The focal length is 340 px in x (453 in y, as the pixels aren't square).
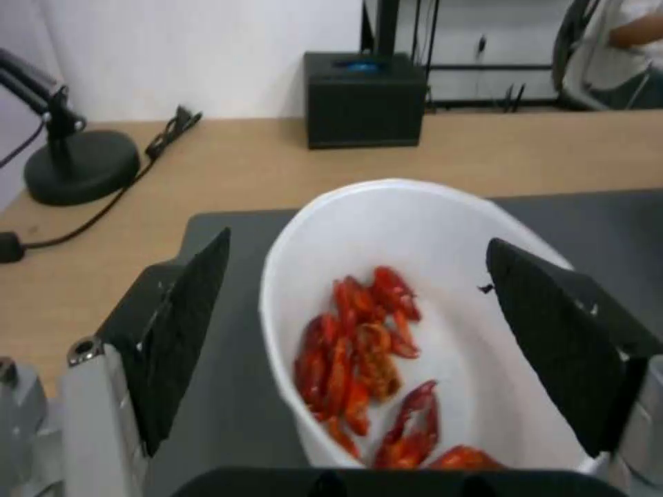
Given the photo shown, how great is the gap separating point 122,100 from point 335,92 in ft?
1.376

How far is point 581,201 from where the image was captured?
0.480 m

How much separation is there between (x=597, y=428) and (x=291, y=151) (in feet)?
1.803

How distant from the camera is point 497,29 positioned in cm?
278.2

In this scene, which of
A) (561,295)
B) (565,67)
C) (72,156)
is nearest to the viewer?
(561,295)

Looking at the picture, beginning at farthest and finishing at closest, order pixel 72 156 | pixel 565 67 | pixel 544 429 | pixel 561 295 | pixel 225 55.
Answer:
pixel 565 67, pixel 225 55, pixel 72 156, pixel 544 429, pixel 561 295

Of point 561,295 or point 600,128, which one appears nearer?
point 561,295

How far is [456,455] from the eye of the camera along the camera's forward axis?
0.236 meters

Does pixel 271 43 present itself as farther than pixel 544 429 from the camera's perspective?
Yes

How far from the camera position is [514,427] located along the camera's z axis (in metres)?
0.247

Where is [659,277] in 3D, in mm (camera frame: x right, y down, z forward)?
(377, 22, 380)

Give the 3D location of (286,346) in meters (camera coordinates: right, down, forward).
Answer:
(-0.035, 0.056, 0.264)

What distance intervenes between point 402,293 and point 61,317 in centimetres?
35.0

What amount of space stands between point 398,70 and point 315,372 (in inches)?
18.04

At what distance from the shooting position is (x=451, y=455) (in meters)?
0.235

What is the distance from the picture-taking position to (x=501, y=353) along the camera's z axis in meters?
0.285

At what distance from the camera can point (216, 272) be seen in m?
0.117

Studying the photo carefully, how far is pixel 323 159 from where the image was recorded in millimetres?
569

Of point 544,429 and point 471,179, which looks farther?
point 471,179

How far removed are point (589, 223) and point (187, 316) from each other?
524mm

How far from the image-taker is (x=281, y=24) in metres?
0.623

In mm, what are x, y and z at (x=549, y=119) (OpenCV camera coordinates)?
(469, -212, 710)

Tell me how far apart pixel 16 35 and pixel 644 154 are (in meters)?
1.100
